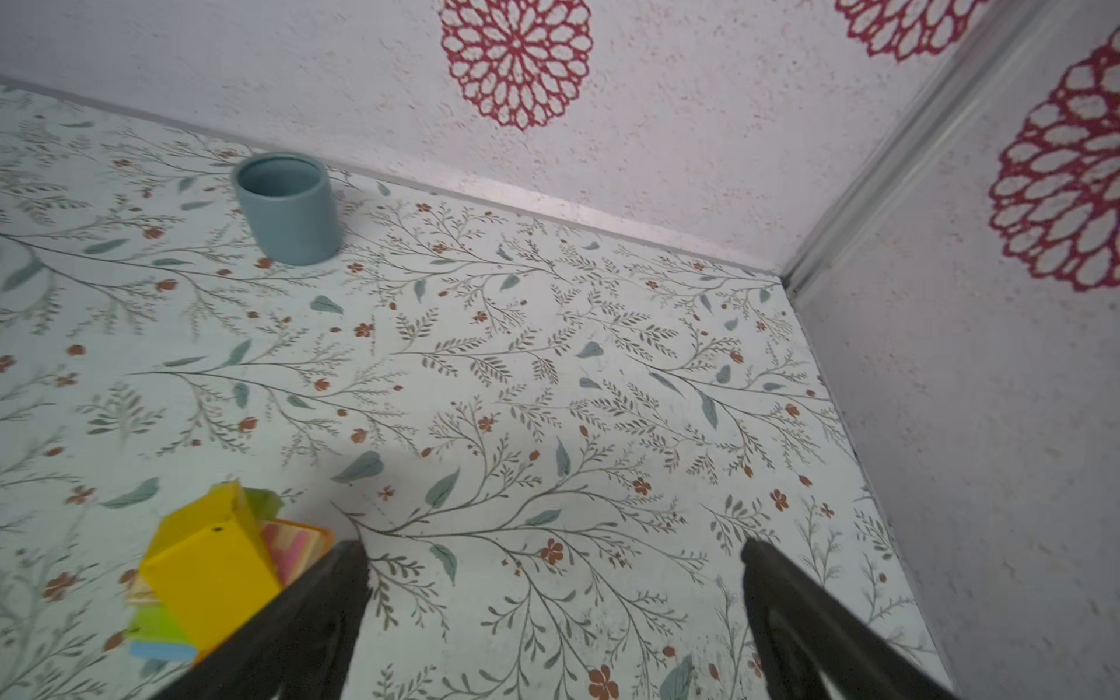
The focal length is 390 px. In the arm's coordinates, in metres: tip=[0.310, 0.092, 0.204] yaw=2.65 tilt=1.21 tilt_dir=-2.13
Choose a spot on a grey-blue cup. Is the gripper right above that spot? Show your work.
Grey-blue cup: at (282, 183)
Spot straight below the gripper: (499, 657)
Error right in the picture ≈ -0.244 m
Error up in the picture ≈ 0.338 m
Picture right, in the arm's axes = (cos(yaw), sin(yaw)) = (cos(2.65), sin(2.65)) = (-0.882, 0.472)
Picture up, in the arm's axes = (-sin(yaw), cos(yaw)) = (-0.472, -0.882)
Move = error right × picture right + error up × picture up = -0.244 × (-0.882, 0.472) + 0.338 × (-0.472, -0.882) = (0.056, -0.413) m
Goal = tip + move = (0.310, 0.092) + (0.056, -0.413) = (0.366, -0.321) m
Distance to move = √(0.056² + (-0.413)²) = 0.417 m
Lined up (within 0.02 m)? 0.417 ≥ 0.02, so no
